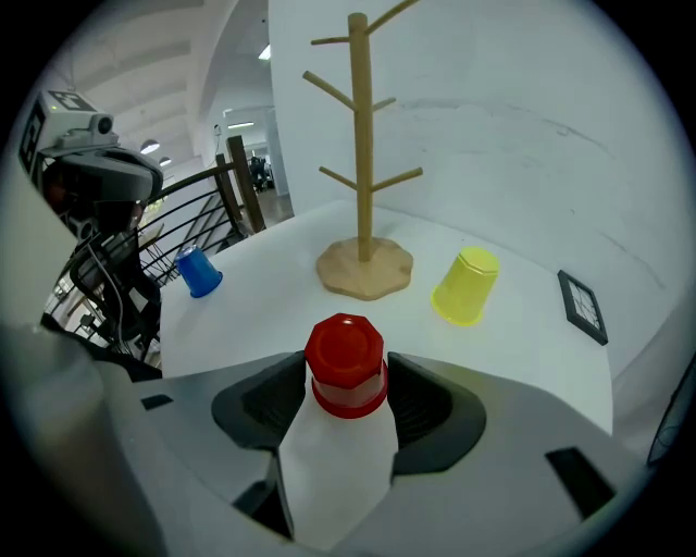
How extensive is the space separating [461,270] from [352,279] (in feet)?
0.467

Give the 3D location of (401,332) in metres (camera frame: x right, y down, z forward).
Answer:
(0.063, 0.067, 0.182)

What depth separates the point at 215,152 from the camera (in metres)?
2.242

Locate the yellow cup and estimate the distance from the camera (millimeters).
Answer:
(467, 285), 155 millimeters

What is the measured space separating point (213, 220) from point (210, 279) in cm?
207.8

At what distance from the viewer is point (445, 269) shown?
0.846 ft

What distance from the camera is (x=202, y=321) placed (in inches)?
8.07

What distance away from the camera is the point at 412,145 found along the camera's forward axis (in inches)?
12.83

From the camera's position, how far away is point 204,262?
0.788 feet

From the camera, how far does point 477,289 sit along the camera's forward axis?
0.489ft

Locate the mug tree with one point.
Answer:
[361,163]

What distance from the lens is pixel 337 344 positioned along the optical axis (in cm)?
9.4

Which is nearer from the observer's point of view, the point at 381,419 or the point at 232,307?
the point at 381,419

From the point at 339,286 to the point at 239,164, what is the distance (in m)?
2.011

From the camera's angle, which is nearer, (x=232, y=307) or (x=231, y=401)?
(x=231, y=401)

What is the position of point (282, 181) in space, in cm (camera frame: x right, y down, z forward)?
(-177.1, -255.2, 391.3)

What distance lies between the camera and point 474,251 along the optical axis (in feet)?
0.517

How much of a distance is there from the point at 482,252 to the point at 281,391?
0.722 ft

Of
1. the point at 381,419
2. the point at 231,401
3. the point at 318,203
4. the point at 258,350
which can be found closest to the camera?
the point at 231,401
